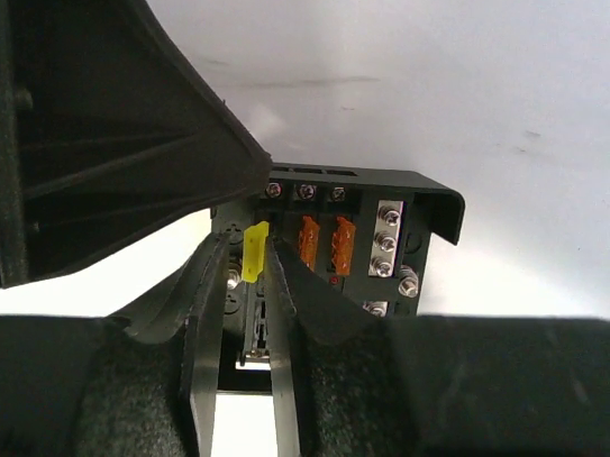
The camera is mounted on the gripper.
Operator: How far laterally do the gripper fingers have to travel to be aligned with the yellow fuse seen at <254, 237>? Measure in inches.
Robot: 0.2 inches to the right
